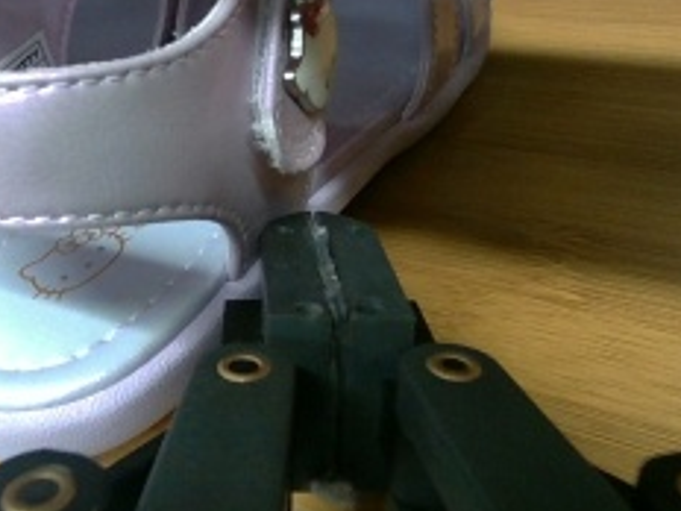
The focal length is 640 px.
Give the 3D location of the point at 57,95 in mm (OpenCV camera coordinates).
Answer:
(-32, -18, 69)

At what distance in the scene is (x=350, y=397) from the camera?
3.17 inches

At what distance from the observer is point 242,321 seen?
0.09 meters

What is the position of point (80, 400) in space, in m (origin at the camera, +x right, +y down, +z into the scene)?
(-0.039, 0.022, 0.093)

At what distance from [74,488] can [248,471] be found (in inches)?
0.60

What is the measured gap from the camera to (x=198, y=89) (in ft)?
0.27

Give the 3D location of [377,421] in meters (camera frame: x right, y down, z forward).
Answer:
(0.004, 0.020, 0.081)

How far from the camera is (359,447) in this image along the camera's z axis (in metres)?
0.08

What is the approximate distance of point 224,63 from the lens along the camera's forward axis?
83 millimetres

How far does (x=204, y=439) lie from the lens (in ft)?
0.20

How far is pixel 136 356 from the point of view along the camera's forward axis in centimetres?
9.8

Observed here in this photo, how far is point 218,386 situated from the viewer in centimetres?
6.9

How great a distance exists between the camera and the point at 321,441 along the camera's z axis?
0.08 meters

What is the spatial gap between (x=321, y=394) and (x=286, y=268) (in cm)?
1.9

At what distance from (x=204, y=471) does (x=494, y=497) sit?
0.03 metres
